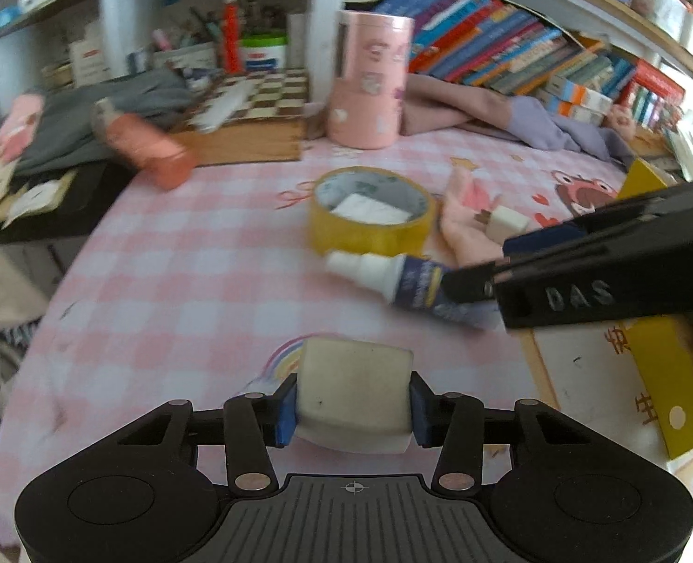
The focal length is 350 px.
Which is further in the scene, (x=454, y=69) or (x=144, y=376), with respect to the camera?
(x=454, y=69)

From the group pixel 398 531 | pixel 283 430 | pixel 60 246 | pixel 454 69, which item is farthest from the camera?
pixel 454 69

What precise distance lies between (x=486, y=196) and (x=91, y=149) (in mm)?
442

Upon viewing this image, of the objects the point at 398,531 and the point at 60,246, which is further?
the point at 60,246

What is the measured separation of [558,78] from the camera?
0.468m

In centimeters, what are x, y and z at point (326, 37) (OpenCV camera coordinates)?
(-3.2, -35.3, 41.5)

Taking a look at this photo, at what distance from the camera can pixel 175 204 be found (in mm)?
290

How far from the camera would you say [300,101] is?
1.194 feet

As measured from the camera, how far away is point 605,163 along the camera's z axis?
1.626ft

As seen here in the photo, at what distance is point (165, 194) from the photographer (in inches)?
11.92

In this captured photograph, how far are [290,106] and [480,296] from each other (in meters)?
0.308

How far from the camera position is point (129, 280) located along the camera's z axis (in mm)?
225

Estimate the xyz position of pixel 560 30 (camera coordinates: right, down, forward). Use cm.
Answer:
(39.2, -47.8, 43.0)

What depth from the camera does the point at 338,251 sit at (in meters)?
0.223

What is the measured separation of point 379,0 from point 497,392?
591 mm

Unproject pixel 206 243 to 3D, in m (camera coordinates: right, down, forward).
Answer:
(-0.109, -0.030, 0.256)

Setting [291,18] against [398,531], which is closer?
[398,531]

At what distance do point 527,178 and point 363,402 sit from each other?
38.1 centimetres

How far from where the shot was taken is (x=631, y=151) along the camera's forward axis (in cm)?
46.5

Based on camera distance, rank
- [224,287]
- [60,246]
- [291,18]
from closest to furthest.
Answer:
[224,287] < [60,246] < [291,18]

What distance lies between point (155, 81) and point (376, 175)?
358mm

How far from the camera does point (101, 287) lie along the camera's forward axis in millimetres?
218

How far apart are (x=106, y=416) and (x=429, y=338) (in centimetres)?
20.2
